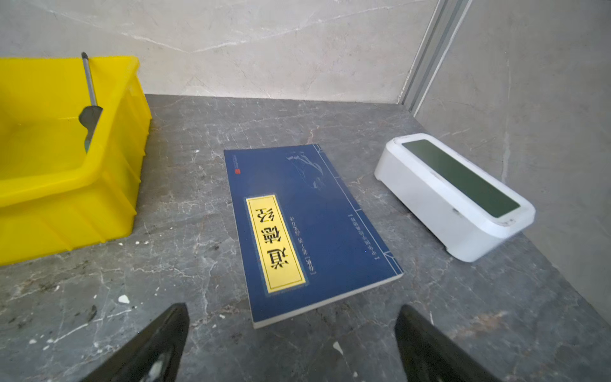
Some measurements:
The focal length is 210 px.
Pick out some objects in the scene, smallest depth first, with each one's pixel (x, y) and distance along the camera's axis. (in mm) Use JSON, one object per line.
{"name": "white rectangular device", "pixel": [472, 212], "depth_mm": 187}
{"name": "blue book", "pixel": [306, 243], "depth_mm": 195}

